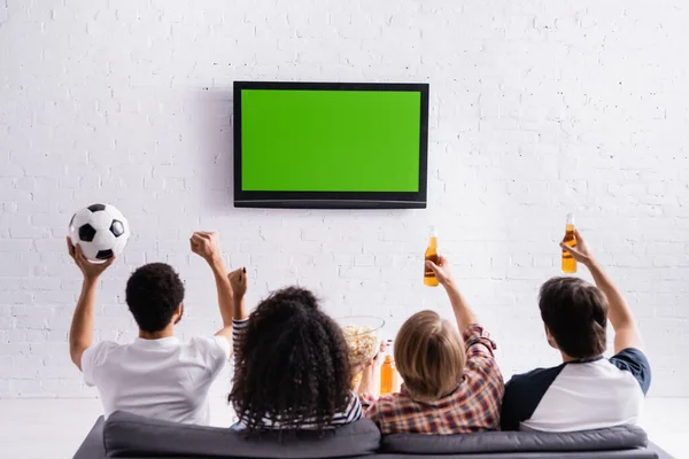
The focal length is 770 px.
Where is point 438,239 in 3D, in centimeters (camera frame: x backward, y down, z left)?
(-433, 5, -52)

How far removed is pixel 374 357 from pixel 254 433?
0.68 m

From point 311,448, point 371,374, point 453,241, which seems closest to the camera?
point 311,448

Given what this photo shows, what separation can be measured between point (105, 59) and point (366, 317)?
199 centimetres

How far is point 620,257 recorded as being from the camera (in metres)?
4.43

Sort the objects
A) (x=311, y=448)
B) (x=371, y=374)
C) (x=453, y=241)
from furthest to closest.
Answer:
1. (x=453, y=241)
2. (x=371, y=374)
3. (x=311, y=448)

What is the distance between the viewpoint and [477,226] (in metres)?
4.37

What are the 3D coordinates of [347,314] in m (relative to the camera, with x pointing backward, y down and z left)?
(-4.39, 0.48, -0.02)

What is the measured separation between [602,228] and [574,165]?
40 centimetres

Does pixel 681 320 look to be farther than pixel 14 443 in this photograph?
Yes

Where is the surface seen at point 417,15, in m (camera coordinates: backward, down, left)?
(-4.23, -1.17, -0.40)

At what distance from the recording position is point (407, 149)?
4.23m

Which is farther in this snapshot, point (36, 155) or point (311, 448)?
point (36, 155)

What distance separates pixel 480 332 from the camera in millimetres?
2404

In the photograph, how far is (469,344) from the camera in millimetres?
2371

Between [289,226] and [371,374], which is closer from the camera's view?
[371,374]

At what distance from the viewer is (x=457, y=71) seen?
14.0 feet

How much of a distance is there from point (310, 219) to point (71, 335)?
2050 millimetres

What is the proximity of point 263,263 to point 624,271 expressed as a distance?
2.06m

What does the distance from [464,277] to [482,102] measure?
0.98 metres

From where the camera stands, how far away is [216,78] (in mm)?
4219

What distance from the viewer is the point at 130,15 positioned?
13.6 ft

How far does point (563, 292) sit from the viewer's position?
2215 millimetres
